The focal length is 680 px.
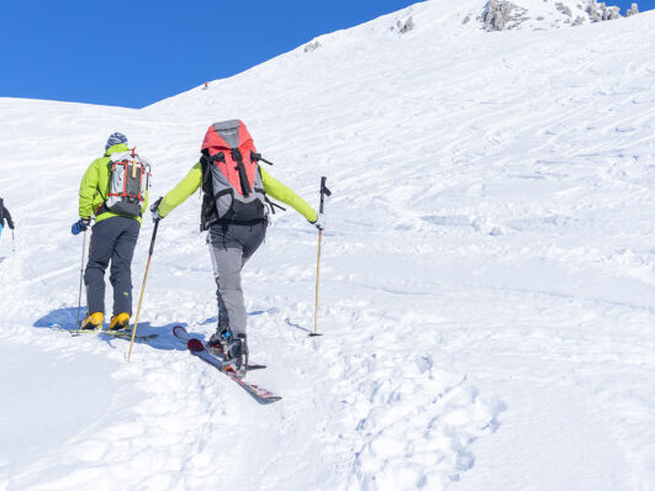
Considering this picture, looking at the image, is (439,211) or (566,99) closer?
(439,211)

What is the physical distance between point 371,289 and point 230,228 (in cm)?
252

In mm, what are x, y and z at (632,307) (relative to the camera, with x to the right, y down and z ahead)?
(2807, 568, 6387)

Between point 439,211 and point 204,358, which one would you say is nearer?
point 204,358

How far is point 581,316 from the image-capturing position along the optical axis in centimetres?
638

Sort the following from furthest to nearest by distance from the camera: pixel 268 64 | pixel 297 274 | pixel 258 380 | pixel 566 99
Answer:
pixel 268 64 → pixel 566 99 → pixel 297 274 → pixel 258 380

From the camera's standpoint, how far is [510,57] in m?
30.7

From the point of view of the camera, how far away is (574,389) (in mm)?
4867

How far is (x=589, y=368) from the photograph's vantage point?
519 cm

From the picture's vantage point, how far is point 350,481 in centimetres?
421

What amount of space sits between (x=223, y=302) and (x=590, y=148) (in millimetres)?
10928

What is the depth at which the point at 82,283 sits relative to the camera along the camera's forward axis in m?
9.66

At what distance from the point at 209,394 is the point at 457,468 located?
2.42m

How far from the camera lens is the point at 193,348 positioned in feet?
22.2

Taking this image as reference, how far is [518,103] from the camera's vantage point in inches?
879

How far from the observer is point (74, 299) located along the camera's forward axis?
395 inches

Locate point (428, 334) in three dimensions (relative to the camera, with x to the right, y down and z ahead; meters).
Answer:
(0.93, 0.82, 6.33)

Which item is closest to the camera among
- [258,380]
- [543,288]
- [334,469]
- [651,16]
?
[334,469]

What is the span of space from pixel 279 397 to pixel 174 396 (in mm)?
940

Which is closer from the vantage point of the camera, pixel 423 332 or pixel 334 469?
pixel 334 469

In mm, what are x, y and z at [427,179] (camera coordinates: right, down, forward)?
(2229, -1489, 15204)

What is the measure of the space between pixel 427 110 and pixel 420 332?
63.3 feet

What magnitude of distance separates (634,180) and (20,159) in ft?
71.8
